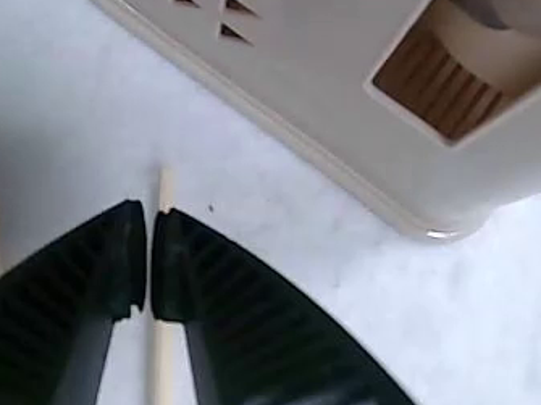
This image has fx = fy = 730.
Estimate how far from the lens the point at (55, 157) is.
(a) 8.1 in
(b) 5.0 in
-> a
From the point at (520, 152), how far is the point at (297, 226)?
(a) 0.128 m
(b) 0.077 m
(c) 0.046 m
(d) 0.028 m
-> b
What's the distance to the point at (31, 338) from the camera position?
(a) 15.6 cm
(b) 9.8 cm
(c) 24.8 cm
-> b
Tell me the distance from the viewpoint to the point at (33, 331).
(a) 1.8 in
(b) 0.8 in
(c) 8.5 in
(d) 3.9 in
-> d
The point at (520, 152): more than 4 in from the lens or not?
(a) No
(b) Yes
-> b
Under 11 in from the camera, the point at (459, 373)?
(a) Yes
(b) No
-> a
